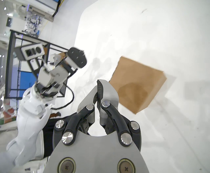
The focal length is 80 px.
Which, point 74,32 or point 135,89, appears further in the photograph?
point 74,32

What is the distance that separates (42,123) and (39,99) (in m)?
0.111

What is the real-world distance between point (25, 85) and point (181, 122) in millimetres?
3797

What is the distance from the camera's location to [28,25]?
10.769 feet

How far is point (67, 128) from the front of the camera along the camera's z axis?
0.062 metres

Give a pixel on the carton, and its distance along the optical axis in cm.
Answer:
(137, 86), 13.0 cm

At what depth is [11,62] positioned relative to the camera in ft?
3.055

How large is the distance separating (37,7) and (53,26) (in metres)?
0.816

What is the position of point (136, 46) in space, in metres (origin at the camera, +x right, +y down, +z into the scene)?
(0.103, -0.103, 0.217)

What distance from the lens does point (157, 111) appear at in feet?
0.566

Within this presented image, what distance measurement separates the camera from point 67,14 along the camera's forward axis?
229.6 cm

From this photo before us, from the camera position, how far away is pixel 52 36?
300.8cm

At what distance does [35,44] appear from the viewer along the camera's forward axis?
201mm

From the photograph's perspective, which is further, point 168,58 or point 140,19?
point 140,19

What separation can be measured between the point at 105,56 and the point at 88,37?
16.4 cm

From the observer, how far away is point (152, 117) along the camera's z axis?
7.00 inches

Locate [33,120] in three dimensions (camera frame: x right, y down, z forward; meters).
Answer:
(-0.225, 0.127, 0.259)
